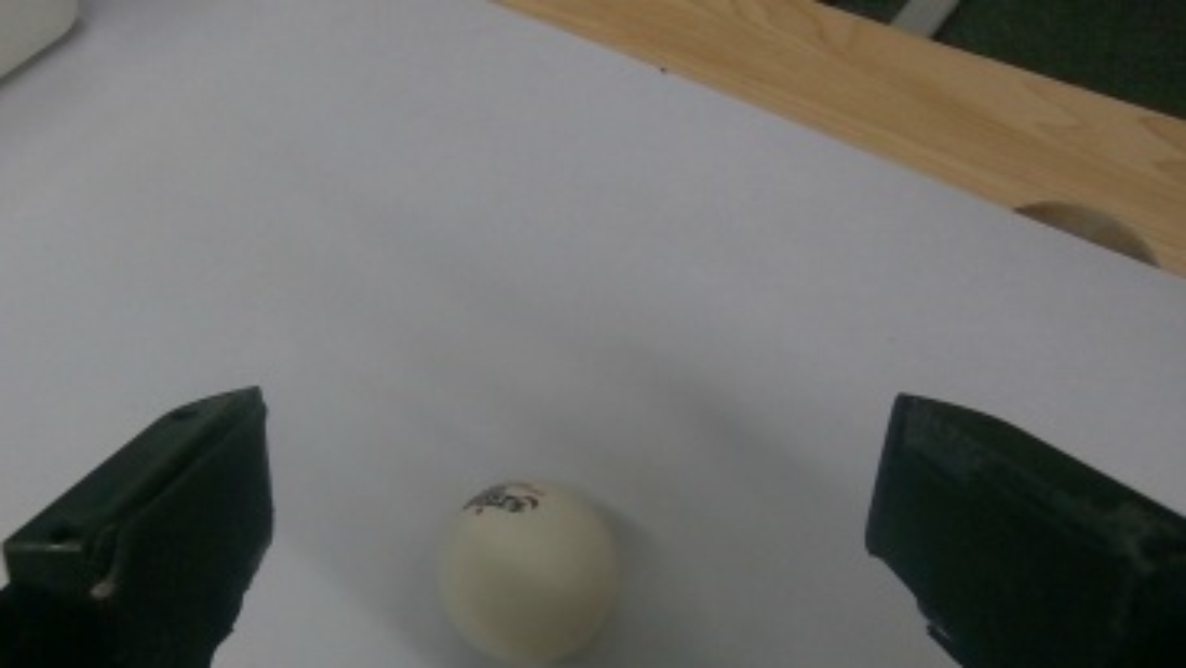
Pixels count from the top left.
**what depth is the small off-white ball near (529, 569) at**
14.5 cm.

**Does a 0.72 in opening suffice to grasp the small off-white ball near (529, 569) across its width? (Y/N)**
N.

